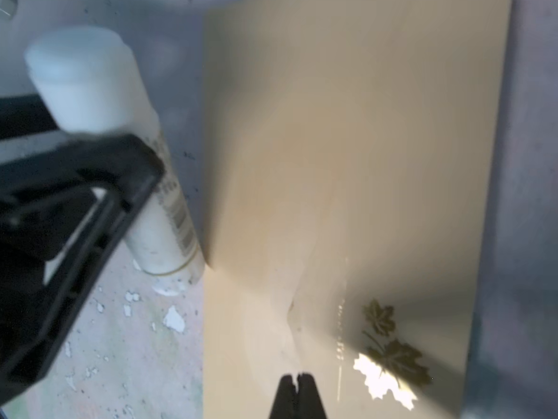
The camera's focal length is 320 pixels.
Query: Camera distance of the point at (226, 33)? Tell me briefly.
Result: Estimated at 13.1cm.
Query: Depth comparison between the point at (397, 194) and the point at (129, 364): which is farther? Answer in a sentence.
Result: That's the point at (129, 364).
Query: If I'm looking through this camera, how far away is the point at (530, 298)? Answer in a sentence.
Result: Its depth is about 8.4cm.
